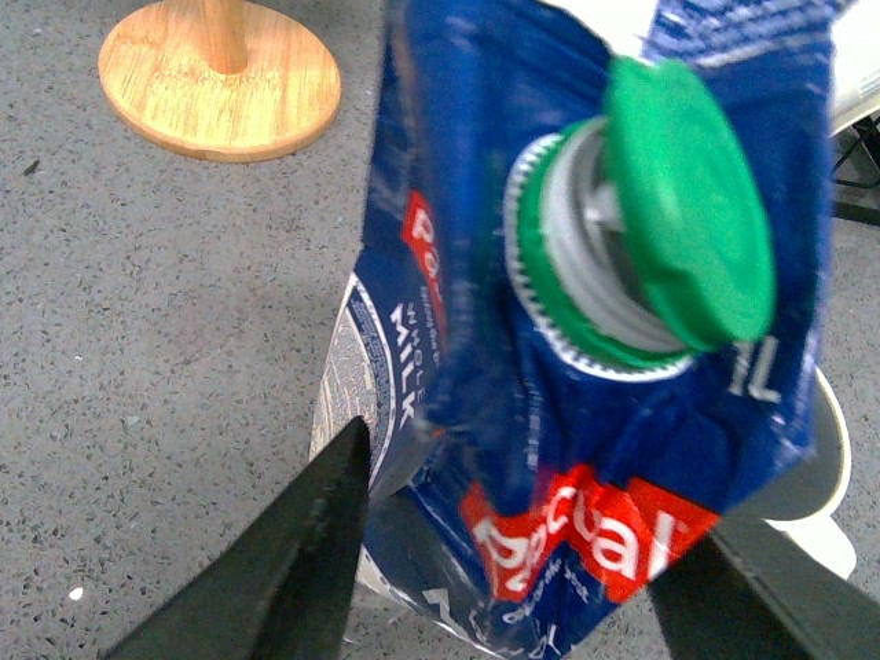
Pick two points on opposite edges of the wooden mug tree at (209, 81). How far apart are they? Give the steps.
True span: about 12.7 cm
Endpoints: (101, 81), (338, 81)
Span in the image = 338 - 101 = 237 px
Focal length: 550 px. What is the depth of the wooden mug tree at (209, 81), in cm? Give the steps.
Depth = focal length * true span / span in the image = 550 * 12.7 / 237 = 29.5 cm
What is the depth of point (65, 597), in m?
0.181
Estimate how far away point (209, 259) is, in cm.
26.0
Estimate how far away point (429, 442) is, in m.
0.076
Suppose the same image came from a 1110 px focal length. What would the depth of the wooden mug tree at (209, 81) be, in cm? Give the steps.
Depth = focal length * true span / span in the image = 1110 * 12.7 / 237 = 59.5 cm
